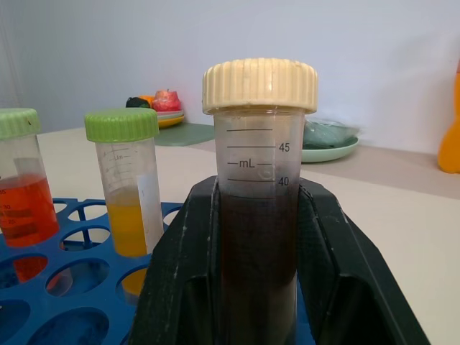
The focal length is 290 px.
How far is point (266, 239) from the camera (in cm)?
7.9
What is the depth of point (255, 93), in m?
0.070
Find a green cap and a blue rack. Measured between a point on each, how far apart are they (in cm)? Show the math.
Green cap: pixel (123, 125), depth ≈ 12.5 cm
Blue rack: pixel (93, 314), depth ≈ 10.5 cm
Gap across the image ≈ 7.4 cm
Depth gap = 12.5 - 10.5 = 2.0 cm
Distance = √(gap across the image² + depth gap²) = √(7.4² + 2.0²) = 7.7 cm
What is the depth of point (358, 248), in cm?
6.2
